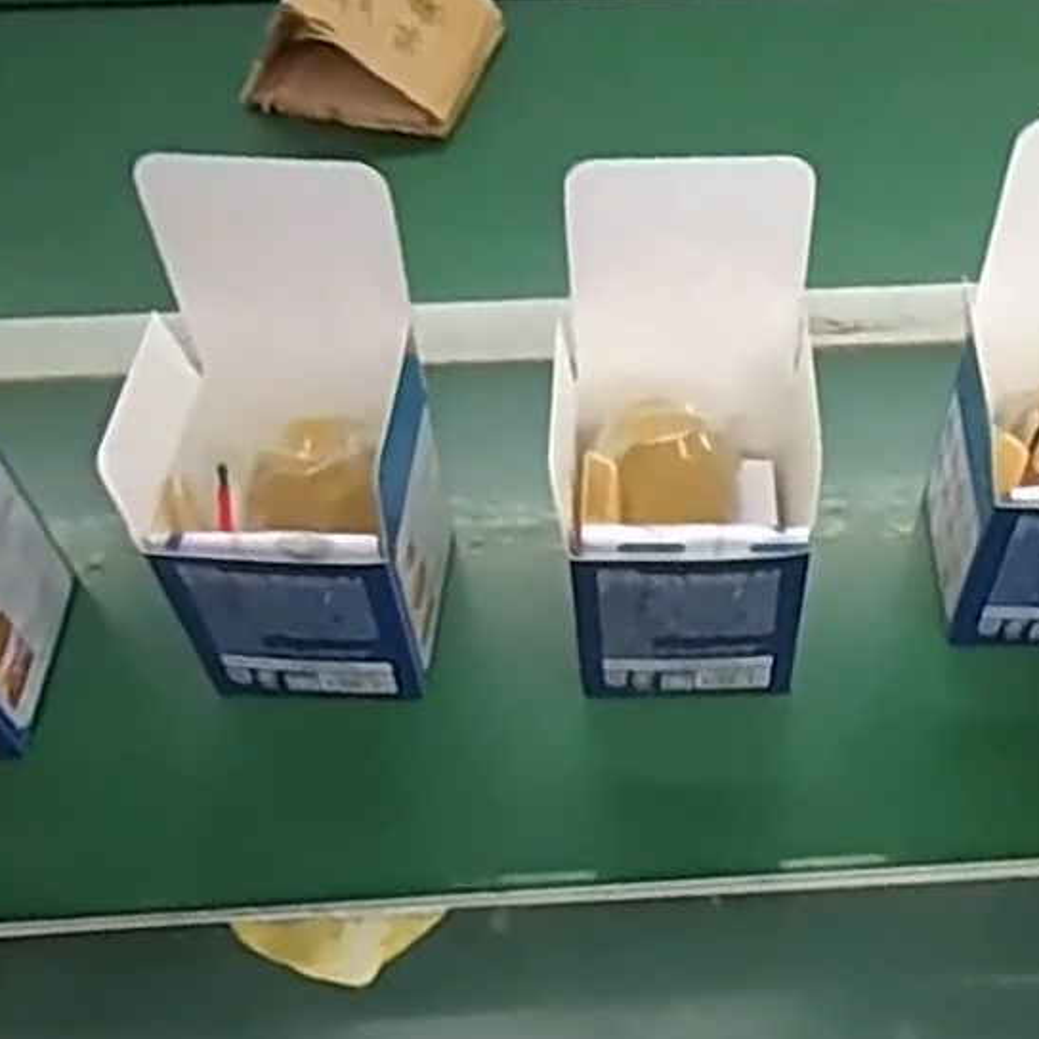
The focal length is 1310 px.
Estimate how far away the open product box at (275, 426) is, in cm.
45.5
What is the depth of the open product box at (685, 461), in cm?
45.7
